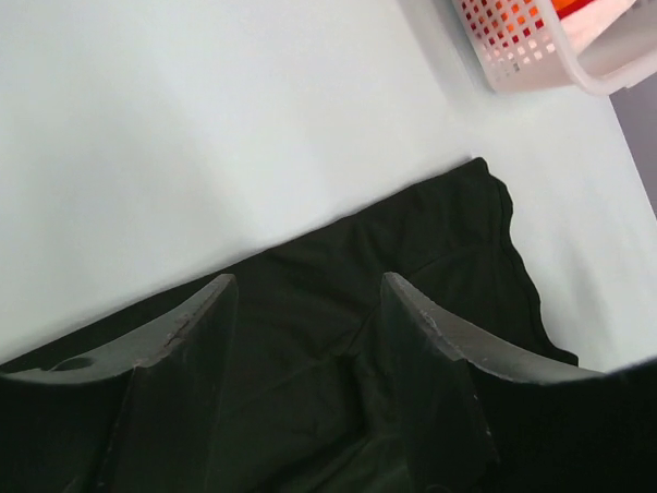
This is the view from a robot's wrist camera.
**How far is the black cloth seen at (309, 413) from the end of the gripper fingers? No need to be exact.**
About 19 centimeters.

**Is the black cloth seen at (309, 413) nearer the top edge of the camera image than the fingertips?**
No.

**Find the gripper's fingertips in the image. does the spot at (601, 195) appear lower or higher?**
Higher.

